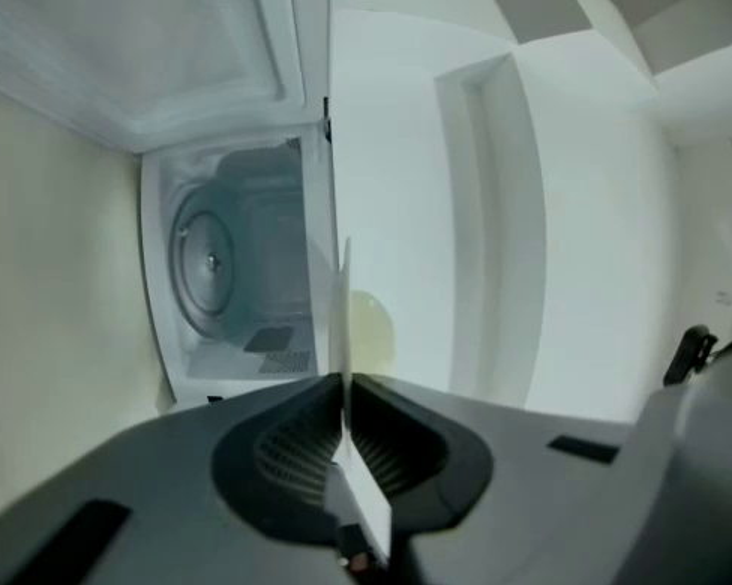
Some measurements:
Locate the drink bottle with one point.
Not in this picture

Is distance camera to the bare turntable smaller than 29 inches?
Yes

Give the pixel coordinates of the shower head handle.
Not visible

